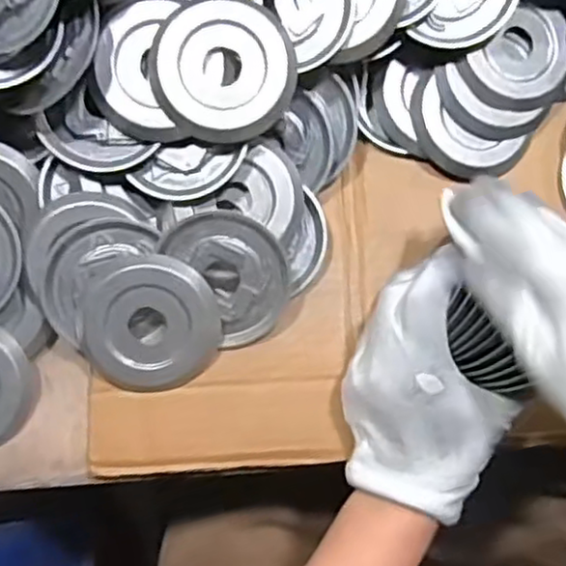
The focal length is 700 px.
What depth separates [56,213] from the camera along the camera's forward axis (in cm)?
43.2

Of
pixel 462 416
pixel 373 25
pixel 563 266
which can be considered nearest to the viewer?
pixel 563 266

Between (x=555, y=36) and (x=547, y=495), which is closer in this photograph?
(x=555, y=36)

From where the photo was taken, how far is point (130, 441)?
1.452ft

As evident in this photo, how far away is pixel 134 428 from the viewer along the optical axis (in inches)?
17.47

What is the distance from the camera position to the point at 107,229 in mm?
436

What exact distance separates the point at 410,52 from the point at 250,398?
0.803 ft

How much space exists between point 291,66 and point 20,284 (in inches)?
8.37

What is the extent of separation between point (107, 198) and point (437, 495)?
264mm

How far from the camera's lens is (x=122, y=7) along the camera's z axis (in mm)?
424

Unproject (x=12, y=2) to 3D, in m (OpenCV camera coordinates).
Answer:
(-0.145, -0.150, 0.383)

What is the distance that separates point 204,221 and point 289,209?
2.08 inches

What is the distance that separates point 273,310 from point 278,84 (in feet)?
0.45

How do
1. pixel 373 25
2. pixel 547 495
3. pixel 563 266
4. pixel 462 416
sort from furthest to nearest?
pixel 547 495 → pixel 373 25 → pixel 462 416 → pixel 563 266

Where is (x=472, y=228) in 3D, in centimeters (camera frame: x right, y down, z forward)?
(10.2, -2.9, 37.3)

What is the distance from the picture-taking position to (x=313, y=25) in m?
0.42

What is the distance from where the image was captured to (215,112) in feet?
1.36

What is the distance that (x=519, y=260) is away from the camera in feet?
1.15

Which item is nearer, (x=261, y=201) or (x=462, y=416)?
(x=462, y=416)

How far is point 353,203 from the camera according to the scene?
46.8cm

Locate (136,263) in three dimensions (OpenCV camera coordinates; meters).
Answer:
(-0.088, -0.012, 0.432)

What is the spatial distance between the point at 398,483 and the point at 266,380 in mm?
110
